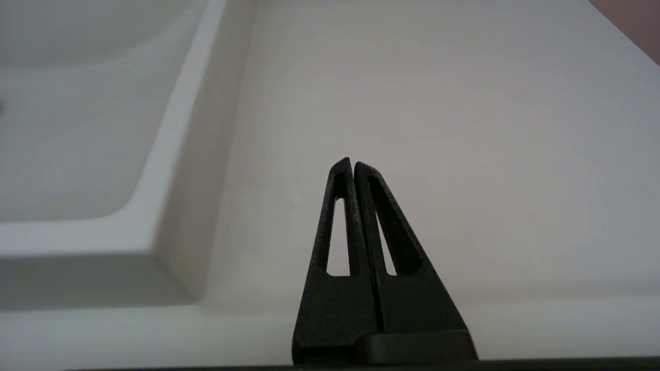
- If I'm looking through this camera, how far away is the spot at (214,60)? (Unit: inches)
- Maybe 8.8 in.
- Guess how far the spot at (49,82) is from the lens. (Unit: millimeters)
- That's 341 mm.
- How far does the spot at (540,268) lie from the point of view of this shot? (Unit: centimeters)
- 20.2 cm.
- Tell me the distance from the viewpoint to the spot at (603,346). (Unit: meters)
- Maybe 0.175 m.
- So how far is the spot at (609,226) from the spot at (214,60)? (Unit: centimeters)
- approx 28.7 cm
